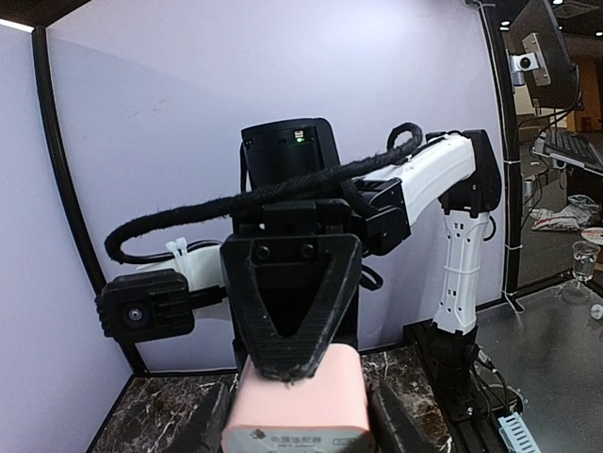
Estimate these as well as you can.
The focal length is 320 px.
Q1. Which sits in front relative to the camera, the point at (320, 16) or the point at (211, 332)? Format: JSON
A1. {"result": "point at (320, 16)"}

Q2. which of the point at (481, 201) and the point at (77, 408) does the camera see from farther away
Format: JSON
A2. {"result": "point at (77, 408)"}

Q3. depth check: the point at (460, 312) beyond the point at (115, 24)? Format: JSON
A3. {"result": false}

Q4. Work out how far the point at (201, 112) is from the camera's viewpoint. [mm] Format: JSON
A4. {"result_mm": 603}

Q5. Please determine how far apart the point at (481, 201) and the point at (201, 112) are. [mm] Format: JSON
A5. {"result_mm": 530}

Q6. How far is the point at (211, 332) from the point at (77, 408)? [mm] Format: JSON
A6. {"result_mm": 382}

